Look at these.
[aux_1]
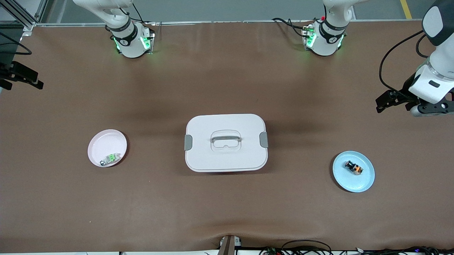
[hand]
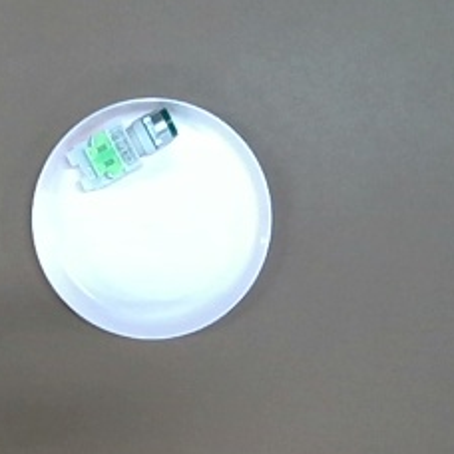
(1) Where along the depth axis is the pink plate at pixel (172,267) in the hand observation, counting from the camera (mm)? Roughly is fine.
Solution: Around 614 mm.
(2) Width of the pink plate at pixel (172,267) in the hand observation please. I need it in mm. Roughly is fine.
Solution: Best guess: 186 mm.
